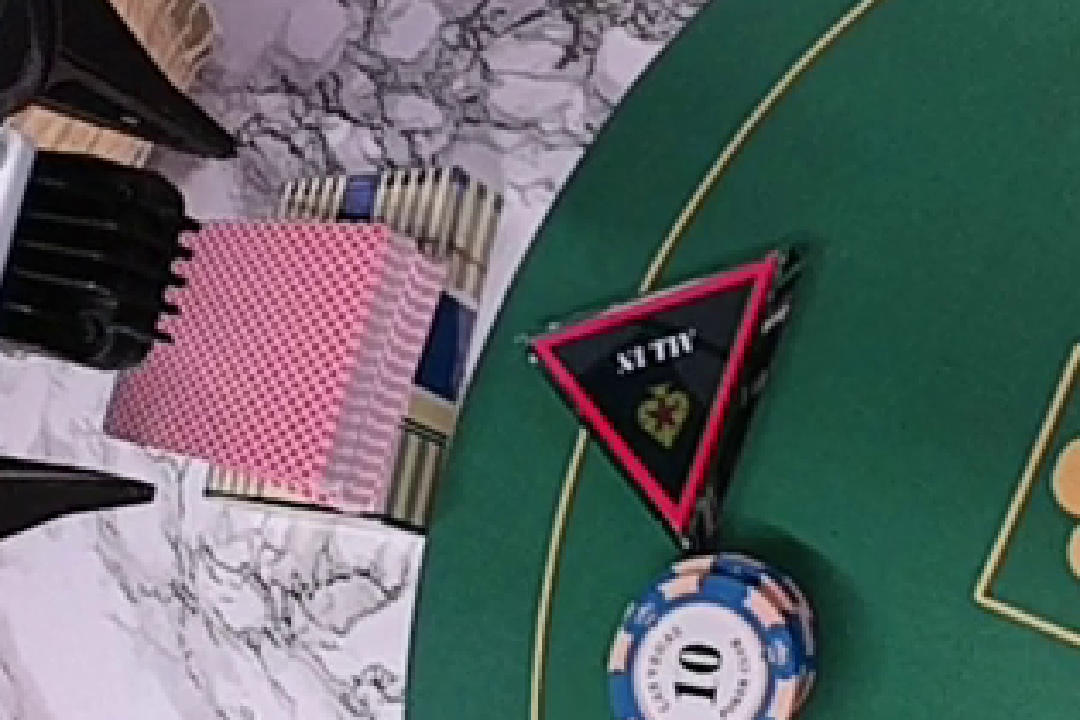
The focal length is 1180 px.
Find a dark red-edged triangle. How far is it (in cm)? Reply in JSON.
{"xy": [670, 361], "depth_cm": 25.3}
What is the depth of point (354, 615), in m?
0.288
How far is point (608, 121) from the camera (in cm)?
29.0
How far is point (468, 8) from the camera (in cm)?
32.5
